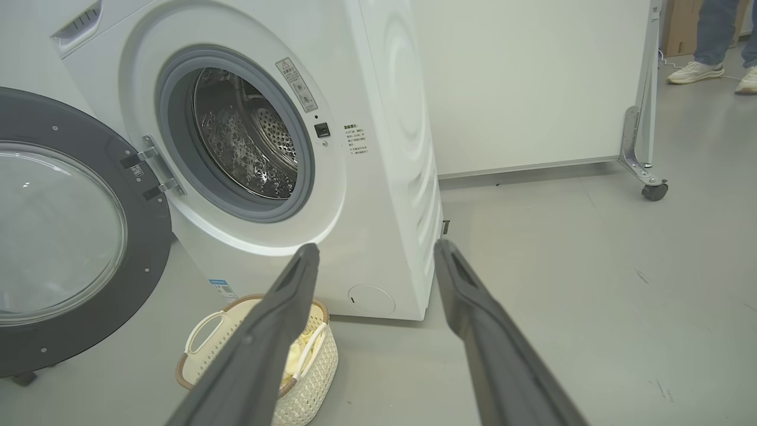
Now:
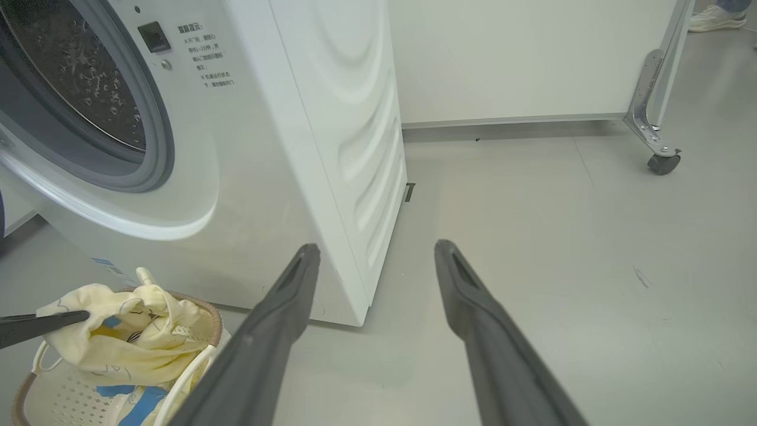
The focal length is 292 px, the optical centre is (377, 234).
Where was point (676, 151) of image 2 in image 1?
[663, 181]
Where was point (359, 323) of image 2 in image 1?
[421, 318]
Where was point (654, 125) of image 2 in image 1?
[646, 163]
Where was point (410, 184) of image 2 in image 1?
[446, 221]
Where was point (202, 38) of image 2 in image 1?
[356, 131]
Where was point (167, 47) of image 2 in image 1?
[328, 134]
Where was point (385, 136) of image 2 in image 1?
[429, 182]
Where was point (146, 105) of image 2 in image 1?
[304, 166]
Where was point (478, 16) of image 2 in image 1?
[490, 96]
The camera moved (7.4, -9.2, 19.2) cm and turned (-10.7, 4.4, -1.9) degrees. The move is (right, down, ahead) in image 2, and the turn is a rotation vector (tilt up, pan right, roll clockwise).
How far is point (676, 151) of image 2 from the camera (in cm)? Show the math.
In image 1: (663, 181)
Lens distortion: too large to triangulate
Depth by eye ≈ 69.0 cm
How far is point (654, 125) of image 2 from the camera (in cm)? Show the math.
In image 1: (646, 163)
Lens distortion: too large to triangulate
Depth by eye ≈ 80.7 cm
